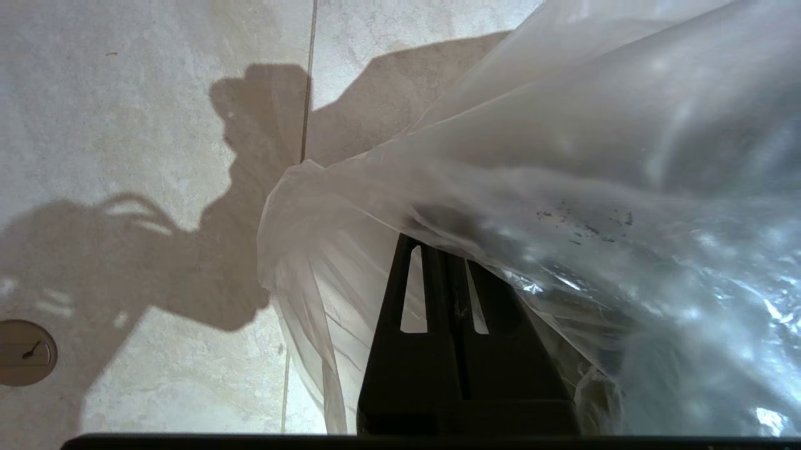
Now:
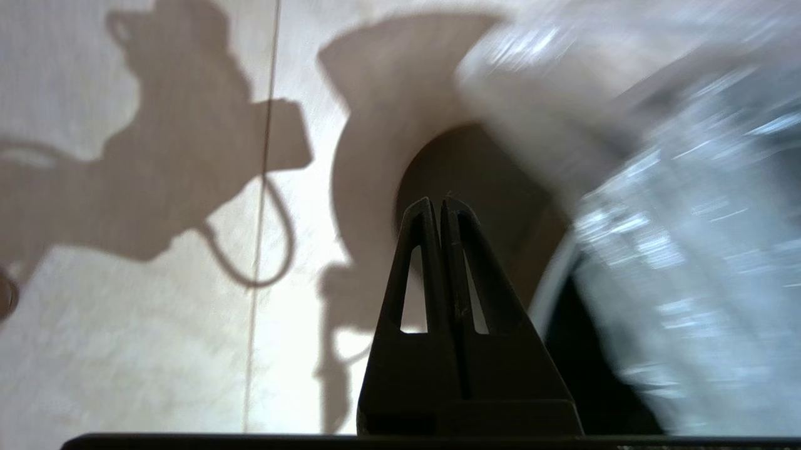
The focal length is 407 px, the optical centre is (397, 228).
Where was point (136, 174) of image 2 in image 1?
[170, 230]
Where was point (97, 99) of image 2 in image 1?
[135, 157]
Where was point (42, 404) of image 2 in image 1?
out of view
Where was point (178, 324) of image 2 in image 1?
[209, 387]
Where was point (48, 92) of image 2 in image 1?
[91, 153]
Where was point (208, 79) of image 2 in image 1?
[241, 132]
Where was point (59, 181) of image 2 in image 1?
[98, 240]
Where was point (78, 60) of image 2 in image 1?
[119, 121]
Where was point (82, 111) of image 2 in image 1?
[121, 170]
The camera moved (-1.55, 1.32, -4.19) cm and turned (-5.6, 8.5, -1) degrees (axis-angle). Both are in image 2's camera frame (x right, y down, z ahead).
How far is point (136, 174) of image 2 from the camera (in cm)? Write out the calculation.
In image 1: (170, 230)
Lens distortion: small
With the camera's turn undone = (170, 230) rotated by (5.6, -8.5, 1) degrees = (82, 183)
Shift in x = 82 - 136 = -54 px
Pixels from centre = 82 - 397 = -315 px
Depth = (focal length * move right - pixels from centre * move ahead) / shift = (407 * (-1.55) - (-315) * (-4.19)) / (-54) = (-630.85 - 1319.85) / (-54) = -1950.7 / (-54) = 36.1 cm
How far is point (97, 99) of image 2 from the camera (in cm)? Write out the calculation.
In image 1: (135, 157)
Lens distortion: small
With the camera's turn undone = (135, 157) rotated by (5.6, -8.5, 1) degrees = (33, 98)
Shift in x = 33 - 97 = -64 px
Pixels from centre = 33 - 397 = -364 px
Depth = (focal length * move right - pixels from centre * move ahead) / shift = (407 * (-1.55) - (-364) * (-4.19)) / (-64) = (-630.85 - 1525.16) / (-64) = -2156.01 / (-64) = 33.7 cm
